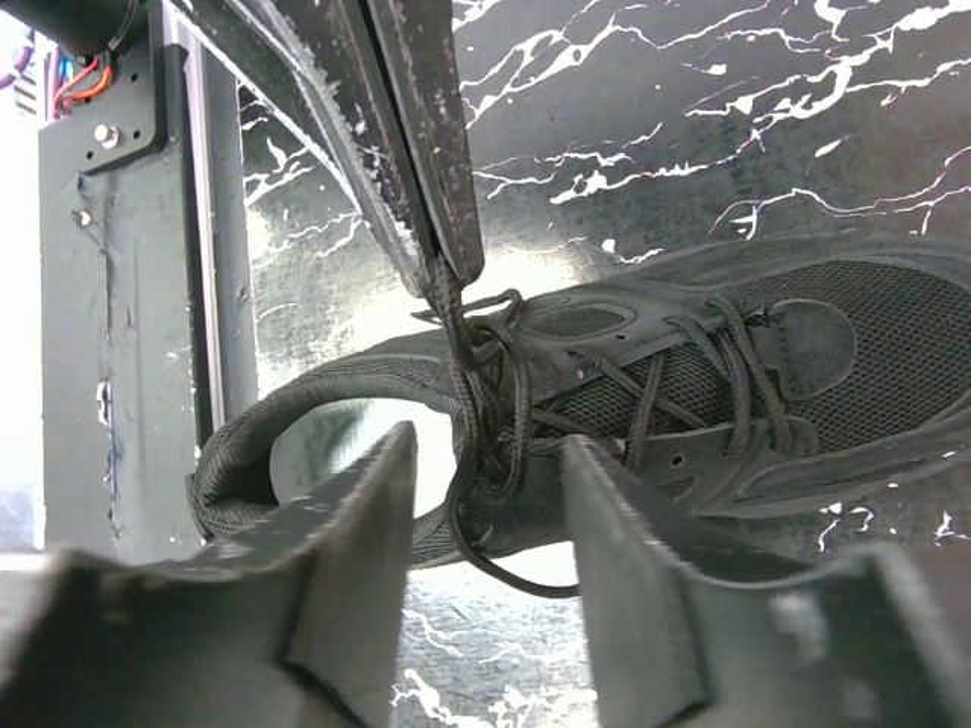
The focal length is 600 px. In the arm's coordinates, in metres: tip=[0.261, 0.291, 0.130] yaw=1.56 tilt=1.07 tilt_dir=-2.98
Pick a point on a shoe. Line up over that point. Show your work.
Shoe: at (786, 375)
Going straight down, the gripper lands at: (492, 448)
Gap right in the image ≈ 0.077 m
Gap up in the image ≈ 0.021 m
Image right, in the arm's axes = (cos(yaw), sin(yaw)) = (cos(1.56), sin(1.56)) = (0.011, 1.000)
Image up, in the arm's axes = (-sin(yaw), cos(yaw)) = (-1.000, 0.011)
Move = gap right × image right + gap up × image up = 0.077 × (0.011, 1.000) + 0.021 × (-1.000, 0.011) = (-0.020, 0.077) m
New position = tip + move = (0.261, 0.291) + (-0.020, 0.077) = (0.241, 0.368) m
Length of the move = √((-0.020)² + 0.077²) = 0.080 m
Already lined up (within 0.02 m)? 0.080 ≥ 0.02, so no
